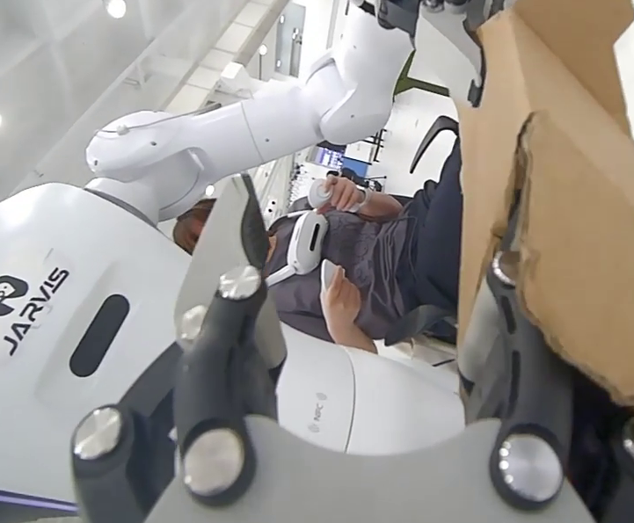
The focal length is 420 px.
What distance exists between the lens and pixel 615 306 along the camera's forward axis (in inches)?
2.87

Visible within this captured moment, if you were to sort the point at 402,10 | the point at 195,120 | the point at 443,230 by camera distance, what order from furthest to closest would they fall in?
1. the point at 443,230
2. the point at 195,120
3. the point at 402,10

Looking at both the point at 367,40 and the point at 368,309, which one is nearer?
the point at 367,40

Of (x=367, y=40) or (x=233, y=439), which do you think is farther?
(x=367, y=40)

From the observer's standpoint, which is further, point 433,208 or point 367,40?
point 433,208

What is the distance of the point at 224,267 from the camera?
0.097 meters

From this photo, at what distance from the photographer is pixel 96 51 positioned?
4.871 metres

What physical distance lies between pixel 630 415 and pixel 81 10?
5.980m

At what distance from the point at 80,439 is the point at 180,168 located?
52.1 cm

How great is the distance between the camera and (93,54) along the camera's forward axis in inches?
191.88

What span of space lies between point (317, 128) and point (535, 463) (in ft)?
1.685

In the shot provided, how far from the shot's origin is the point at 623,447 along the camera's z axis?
62mm

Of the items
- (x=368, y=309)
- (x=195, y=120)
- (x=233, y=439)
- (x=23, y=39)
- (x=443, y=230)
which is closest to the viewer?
(x=233, y=439)

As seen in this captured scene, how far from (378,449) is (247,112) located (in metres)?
0.419

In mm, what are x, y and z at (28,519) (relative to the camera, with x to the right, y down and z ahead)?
(-244, 216, 420)

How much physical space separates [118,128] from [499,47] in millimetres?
531

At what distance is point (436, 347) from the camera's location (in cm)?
88.8

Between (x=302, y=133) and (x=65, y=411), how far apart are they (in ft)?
1.185

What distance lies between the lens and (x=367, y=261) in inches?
40.53

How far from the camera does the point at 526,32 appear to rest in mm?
120

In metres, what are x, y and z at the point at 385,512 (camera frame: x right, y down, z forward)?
(0.009, 0.033, 0.061)

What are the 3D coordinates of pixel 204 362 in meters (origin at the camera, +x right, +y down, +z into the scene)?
(-0.019, 0.016, 0.079)

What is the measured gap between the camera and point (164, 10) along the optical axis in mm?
5295
